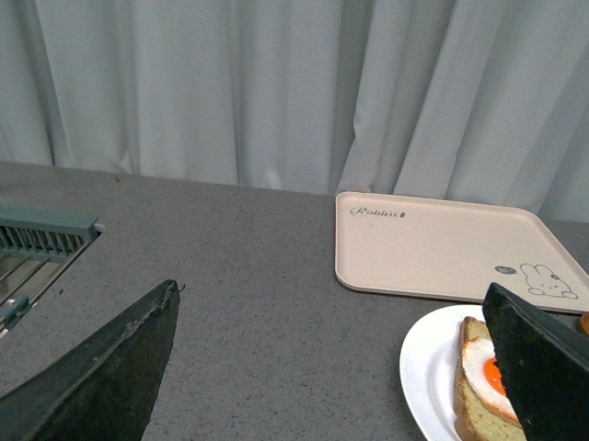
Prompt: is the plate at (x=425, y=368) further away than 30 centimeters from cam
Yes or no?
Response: Yes.

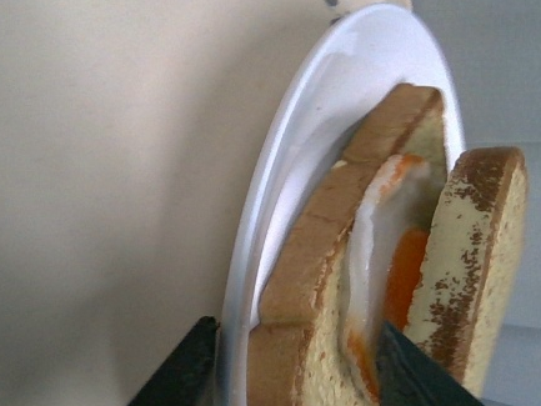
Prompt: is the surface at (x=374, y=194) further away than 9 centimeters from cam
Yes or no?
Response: Yes.

